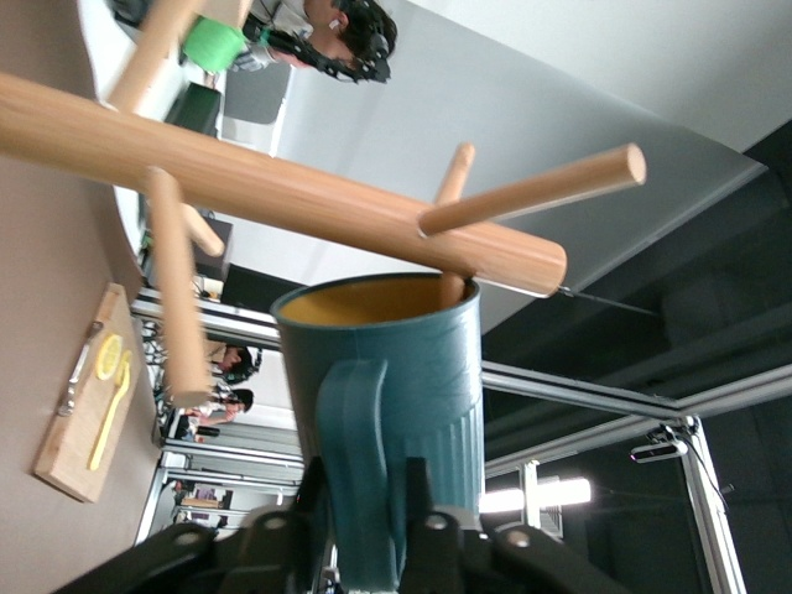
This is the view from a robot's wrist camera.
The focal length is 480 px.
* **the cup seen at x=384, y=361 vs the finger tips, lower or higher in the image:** Higher
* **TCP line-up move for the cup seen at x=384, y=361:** Right 0.006 m, up 0.046 m
